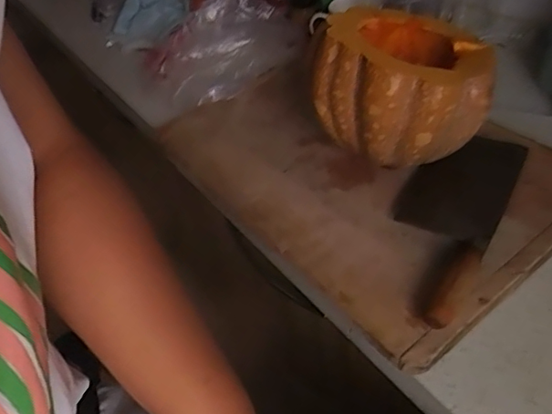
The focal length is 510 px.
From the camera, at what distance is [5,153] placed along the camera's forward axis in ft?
0.75

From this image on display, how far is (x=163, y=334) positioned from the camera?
0.974 ft

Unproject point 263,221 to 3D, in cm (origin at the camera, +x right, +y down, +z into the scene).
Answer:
(-1.5, 1.6, 59.0)

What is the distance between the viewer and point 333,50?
53.4cm

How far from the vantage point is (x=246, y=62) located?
0.81 metres

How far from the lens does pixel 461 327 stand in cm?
46.2

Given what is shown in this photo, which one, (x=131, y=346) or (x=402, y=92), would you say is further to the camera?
(x=402, y=92)

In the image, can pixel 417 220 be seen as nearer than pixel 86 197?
No

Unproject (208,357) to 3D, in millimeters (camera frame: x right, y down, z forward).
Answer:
(-39, 87, 300)

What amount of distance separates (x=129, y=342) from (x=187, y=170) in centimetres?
41.0

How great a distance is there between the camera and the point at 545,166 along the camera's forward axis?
60.2 centimetres

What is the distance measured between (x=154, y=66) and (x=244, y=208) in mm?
380

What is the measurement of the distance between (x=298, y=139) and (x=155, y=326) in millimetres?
429

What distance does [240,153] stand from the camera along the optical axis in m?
0.68

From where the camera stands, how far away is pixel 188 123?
729 mm

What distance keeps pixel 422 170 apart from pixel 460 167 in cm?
4.5

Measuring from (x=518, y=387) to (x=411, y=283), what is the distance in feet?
0.42

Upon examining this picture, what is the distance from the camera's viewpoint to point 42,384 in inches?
8.62

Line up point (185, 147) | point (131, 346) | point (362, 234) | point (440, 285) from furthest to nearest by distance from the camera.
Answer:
point (185, 147) > point (362, 234) > point (440, 285) > point (131, 346)

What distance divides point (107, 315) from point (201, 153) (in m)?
0.40

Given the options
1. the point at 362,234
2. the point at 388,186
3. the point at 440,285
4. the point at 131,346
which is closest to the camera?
the point at 131,346

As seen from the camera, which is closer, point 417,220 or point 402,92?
point 402,92

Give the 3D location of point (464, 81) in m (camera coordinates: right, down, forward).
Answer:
(0.193, -0.128, 0.515)
